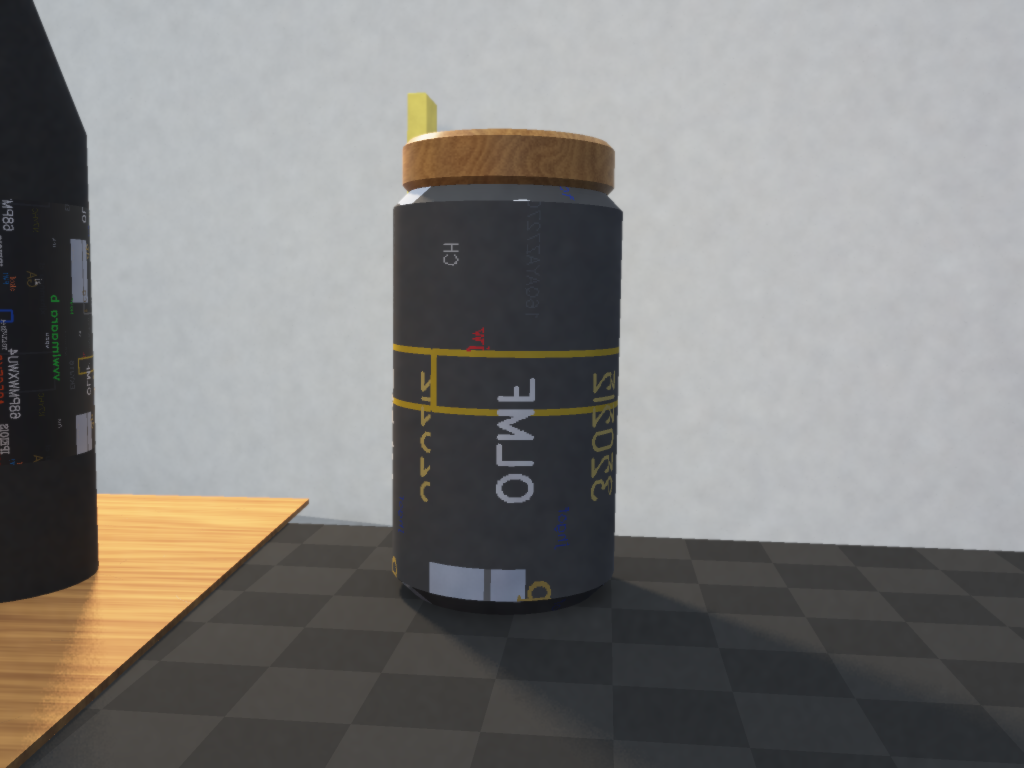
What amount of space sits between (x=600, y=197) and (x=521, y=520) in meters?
0.096

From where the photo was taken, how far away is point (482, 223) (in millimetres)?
263

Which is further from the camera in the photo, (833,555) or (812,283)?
(812,283)

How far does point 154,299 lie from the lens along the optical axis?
4.091 meters

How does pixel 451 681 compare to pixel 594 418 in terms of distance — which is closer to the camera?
pixel 451 681

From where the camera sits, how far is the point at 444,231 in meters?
0.267

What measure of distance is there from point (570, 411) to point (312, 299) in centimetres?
366.5

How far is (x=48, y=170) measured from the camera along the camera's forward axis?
0.909 feet

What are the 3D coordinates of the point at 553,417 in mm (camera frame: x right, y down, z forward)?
(12, 9, 270)

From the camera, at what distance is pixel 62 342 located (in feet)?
0.933

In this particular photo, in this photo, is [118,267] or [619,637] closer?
[619,637]

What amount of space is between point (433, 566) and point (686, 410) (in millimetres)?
3148

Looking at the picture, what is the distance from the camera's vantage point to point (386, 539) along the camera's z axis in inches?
14.23

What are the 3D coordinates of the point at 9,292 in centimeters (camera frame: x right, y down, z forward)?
(-14.2, -2.6, 27.1)

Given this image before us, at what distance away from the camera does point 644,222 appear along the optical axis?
3355 millimetres

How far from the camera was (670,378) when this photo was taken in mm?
3371

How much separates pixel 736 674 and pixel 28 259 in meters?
0.224

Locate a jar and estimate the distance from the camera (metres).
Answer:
[505,369], 0.266 metres
